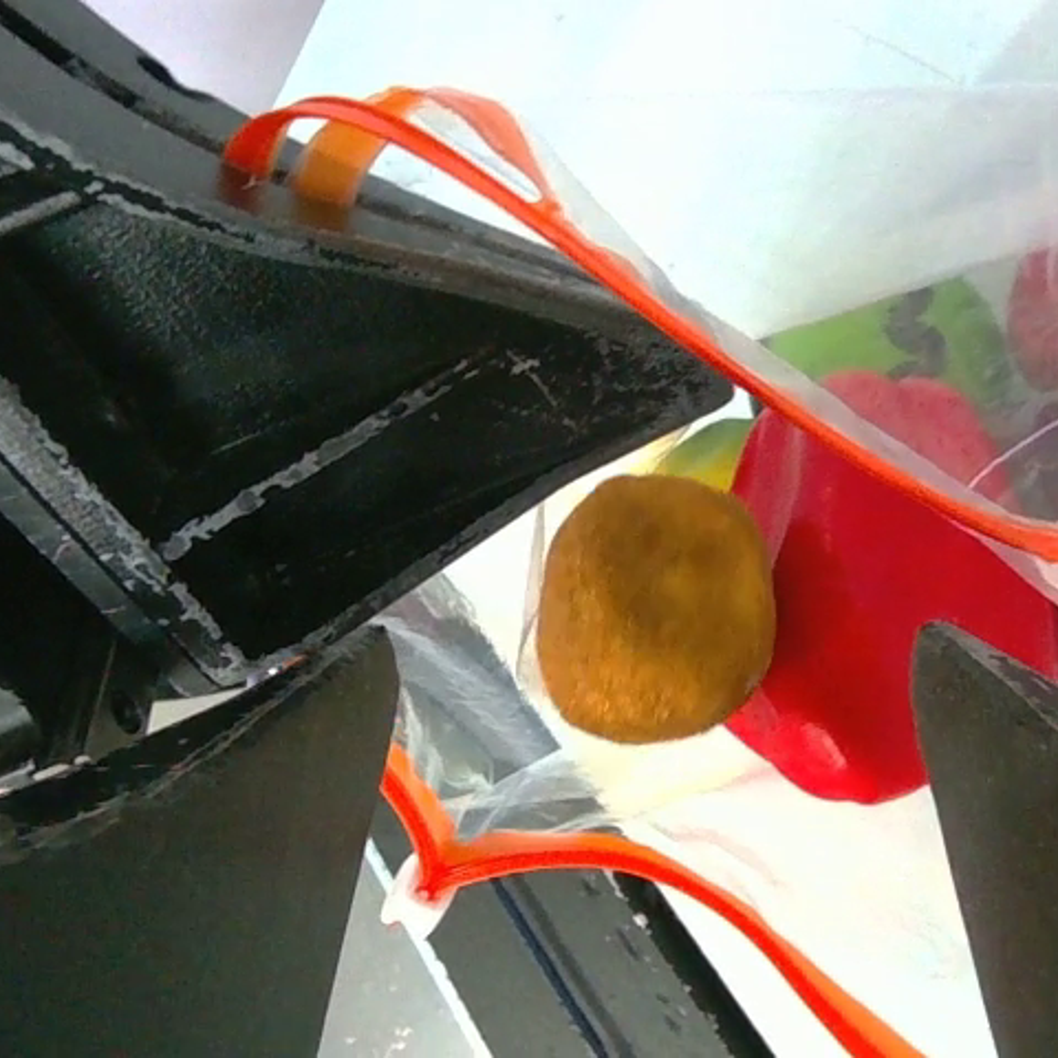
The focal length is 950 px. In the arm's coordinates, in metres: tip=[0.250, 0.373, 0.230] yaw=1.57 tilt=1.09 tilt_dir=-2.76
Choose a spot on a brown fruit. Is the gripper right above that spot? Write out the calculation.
Brown fruit: at (651, 605)
Going straight down, the gripper lands at: (749, 637)
Gap right in the image ≈ -0.013 m
Gap up in the image ≈ 0.006 m
Image right, in the arm's axes = (cos(yaw), sin(yaw)) = (cos(1.57), sin(1.57)) = (0.001, 1.000)
Image up, in the arm's axes = (-sin(yaw), cos(yaw)) = (-1.000, 0.001)
Move = gap right × image right + gap up × image up = -0.013 × (0.001, 1.000) + 0.006 × (-1.000, 0.001) = (-0.006, -0.013) m
New position = tip + move = (0.250, 0.373) + (-0.006, -0.013) = (0.244, 0.360) m
Length of the move = √((-0.006)² + (-0.013)²) = 0.014 m
Lined up (within 0.02 m)? 0.014 < 0.02, so yes
